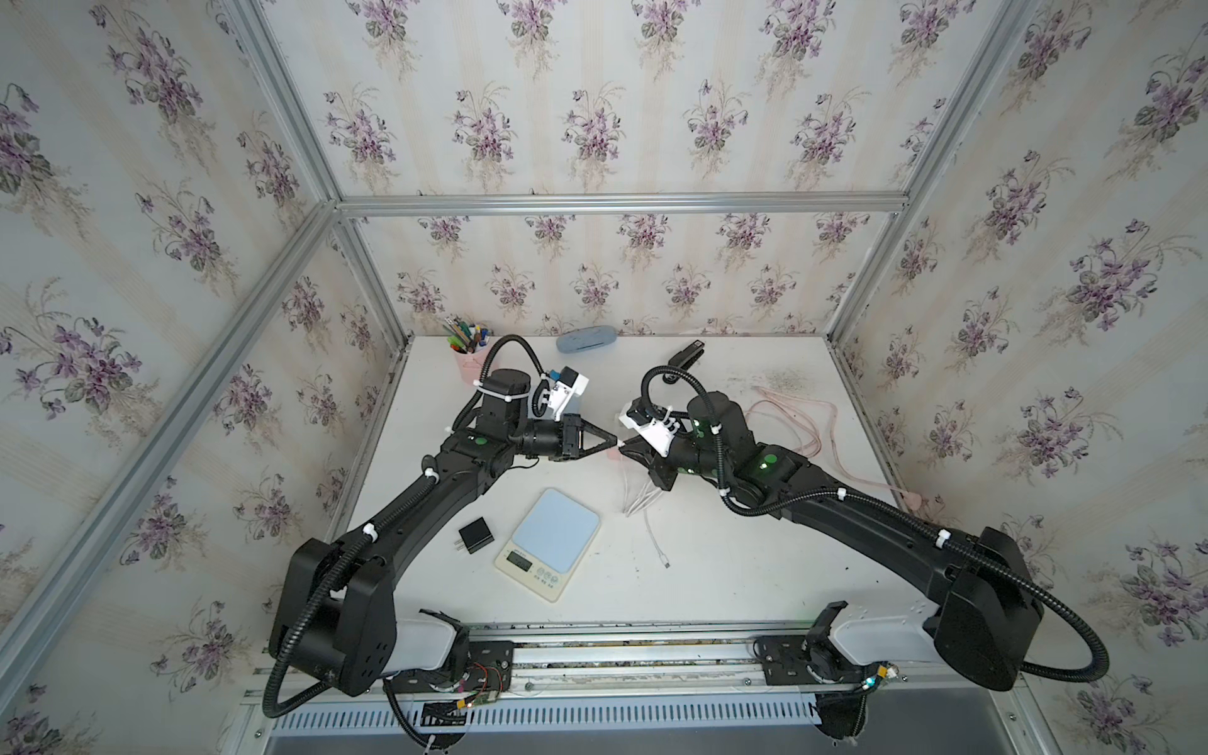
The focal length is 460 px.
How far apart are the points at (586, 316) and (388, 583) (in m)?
0.862
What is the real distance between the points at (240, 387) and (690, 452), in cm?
71.1
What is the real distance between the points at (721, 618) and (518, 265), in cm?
85.8
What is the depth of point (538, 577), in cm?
81.4
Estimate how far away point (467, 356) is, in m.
1.035
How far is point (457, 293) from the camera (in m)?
1.154
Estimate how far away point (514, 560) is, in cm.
83.7
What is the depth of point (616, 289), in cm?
116.1
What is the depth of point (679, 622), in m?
0.800
